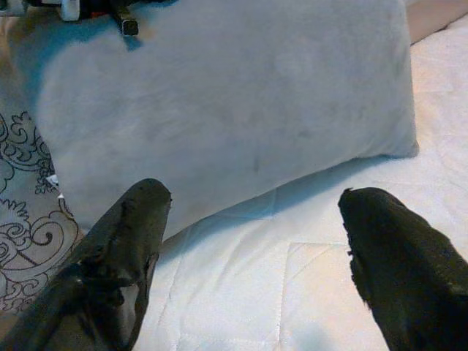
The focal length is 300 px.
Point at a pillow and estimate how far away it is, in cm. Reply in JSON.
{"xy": [235, 99], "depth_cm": 25.1}
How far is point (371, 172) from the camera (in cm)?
36.0
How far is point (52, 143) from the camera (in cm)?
23.8
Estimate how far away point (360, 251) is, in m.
0.087
